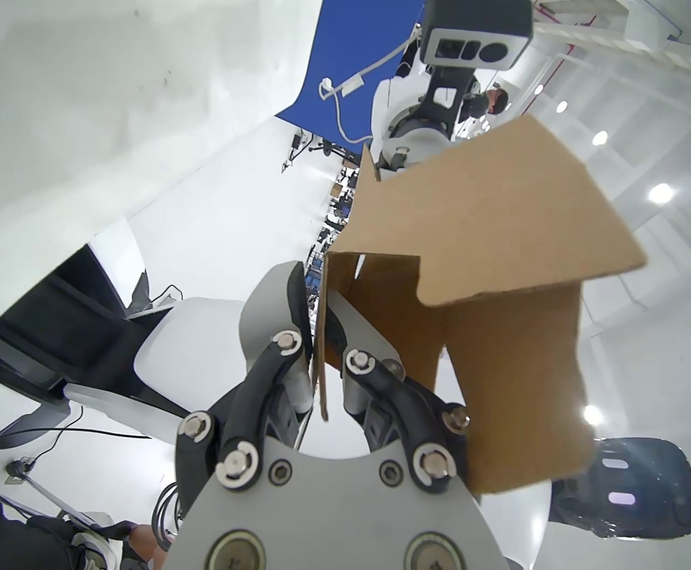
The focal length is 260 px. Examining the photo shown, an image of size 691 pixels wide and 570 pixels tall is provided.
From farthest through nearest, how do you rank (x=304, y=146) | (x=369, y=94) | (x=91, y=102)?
(x=304, y=146) > (x=369, y=94) > (x=91, y=102)

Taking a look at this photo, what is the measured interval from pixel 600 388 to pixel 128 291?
18.150 ft

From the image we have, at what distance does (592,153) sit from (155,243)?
6959 millimetres

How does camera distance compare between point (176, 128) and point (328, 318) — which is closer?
point (328, 318)

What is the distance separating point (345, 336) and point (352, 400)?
0.074 feet

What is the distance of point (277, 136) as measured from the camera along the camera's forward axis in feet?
7.580

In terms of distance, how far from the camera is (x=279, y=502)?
0.052 meters

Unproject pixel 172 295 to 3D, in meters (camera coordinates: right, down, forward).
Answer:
(-1.139, 0.068, 1.642)

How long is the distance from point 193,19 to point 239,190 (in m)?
2.031

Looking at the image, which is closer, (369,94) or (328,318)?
(328,318)

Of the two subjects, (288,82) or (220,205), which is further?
(220,205)

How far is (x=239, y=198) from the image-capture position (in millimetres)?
2088

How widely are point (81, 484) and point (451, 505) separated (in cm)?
208.5

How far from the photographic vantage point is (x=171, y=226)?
54.07 inches

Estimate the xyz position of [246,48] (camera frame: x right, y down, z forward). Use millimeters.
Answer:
(-112, -269, 282)

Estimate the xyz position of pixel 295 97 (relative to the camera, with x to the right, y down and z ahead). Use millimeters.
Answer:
(-93, -349, 476)

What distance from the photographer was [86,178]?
0.563 ft

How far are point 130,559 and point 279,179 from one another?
2.985 metres

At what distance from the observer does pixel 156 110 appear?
0.207 metres

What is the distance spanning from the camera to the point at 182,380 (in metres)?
0.319

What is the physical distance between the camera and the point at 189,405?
1.012 feet

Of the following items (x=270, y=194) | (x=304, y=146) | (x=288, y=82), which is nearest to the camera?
(x=288, y=82)

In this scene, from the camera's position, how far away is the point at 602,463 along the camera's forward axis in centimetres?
38.7
